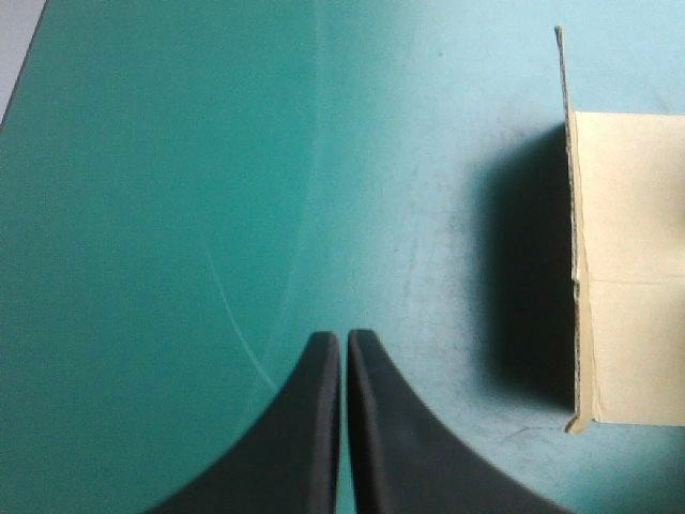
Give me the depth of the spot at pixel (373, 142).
31.8 centimeters

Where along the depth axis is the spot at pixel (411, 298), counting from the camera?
29.5 centimeters

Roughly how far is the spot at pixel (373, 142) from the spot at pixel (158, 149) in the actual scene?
12.8 centimeters

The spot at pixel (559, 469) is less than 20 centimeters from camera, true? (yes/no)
No

